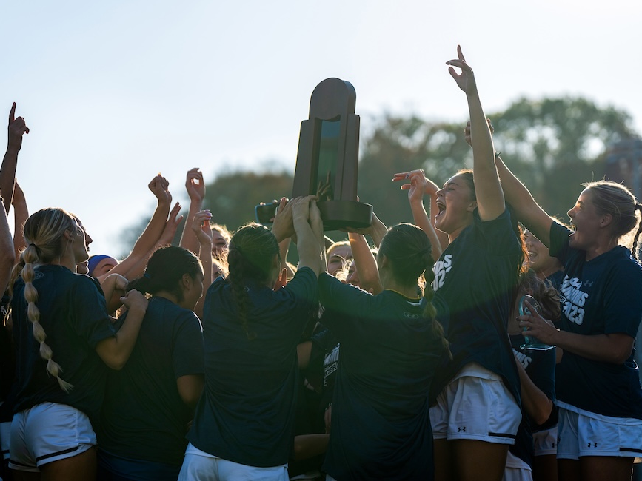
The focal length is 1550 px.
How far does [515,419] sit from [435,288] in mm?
1001

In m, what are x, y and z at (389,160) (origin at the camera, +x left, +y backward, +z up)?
(-2.79, -63.35, 3.26)

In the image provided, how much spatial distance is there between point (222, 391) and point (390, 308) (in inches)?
37.8

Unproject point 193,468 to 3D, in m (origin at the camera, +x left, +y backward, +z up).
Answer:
(0.63, -7.63, -1.13)

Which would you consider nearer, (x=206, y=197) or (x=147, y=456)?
(x=147, y=456)

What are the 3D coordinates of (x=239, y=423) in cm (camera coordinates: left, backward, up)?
(40, -767, -91)

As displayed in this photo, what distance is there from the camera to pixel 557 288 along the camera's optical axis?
1030 cm

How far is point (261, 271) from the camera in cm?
795

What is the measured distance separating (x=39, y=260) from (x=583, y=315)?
10.5ft

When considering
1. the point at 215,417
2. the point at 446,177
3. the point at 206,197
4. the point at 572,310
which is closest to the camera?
the point at 215,417

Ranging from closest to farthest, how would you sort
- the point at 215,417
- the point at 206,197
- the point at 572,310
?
the point at 215,417 → the point at 572,310 → the point at 206,197

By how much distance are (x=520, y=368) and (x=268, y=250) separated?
168 centimetres

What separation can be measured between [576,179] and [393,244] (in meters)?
51.7

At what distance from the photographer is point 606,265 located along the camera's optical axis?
29.8 feet

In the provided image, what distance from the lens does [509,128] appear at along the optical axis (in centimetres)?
6892

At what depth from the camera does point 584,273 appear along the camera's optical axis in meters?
9.33

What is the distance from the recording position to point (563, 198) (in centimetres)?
5890

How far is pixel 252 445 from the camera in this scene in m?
7.61

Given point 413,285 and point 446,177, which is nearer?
point 413,285

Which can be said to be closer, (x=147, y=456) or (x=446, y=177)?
(x=147, y=456)

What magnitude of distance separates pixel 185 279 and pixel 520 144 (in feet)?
198

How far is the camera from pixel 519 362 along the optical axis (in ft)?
29.0

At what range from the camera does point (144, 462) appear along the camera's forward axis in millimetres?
8254
